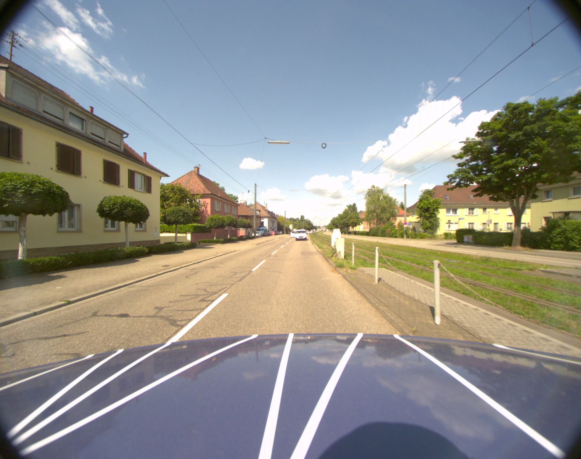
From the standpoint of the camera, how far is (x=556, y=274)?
24.3ft

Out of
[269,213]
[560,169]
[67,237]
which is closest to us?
[67,237]

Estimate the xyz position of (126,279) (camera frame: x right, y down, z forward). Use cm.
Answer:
(-583, 169, 720)

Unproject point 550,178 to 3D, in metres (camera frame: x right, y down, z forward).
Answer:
(18.39, -3.77, 14.50)

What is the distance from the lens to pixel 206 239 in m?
27.3

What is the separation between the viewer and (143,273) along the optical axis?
8229mm

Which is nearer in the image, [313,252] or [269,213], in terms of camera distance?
[313,252]

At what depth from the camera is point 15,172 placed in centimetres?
898

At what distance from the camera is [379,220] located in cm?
6625

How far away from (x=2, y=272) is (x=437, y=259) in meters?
18.8

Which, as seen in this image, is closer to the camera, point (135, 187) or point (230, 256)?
point (230, 256)

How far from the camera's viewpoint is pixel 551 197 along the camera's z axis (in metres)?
21.2

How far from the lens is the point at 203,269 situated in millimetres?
9300

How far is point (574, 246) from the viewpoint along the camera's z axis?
15.3 metres

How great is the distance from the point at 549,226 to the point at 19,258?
34.1 metres

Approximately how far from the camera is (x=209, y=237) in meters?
28.1

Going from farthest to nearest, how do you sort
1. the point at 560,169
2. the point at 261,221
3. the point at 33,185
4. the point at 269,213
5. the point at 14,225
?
the point at 269,213 > the point at 261,221 > the point at 560,169 > the point at 14,225 > the point at 33,185

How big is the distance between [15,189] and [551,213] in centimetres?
3715

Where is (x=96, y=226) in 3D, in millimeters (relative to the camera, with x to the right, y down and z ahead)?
(-12041, -323, 12608)

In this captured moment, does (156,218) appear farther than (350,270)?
Yes

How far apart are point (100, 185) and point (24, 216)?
20.2 ft

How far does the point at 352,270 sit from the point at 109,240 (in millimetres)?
15495

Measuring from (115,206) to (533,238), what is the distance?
31.5 m
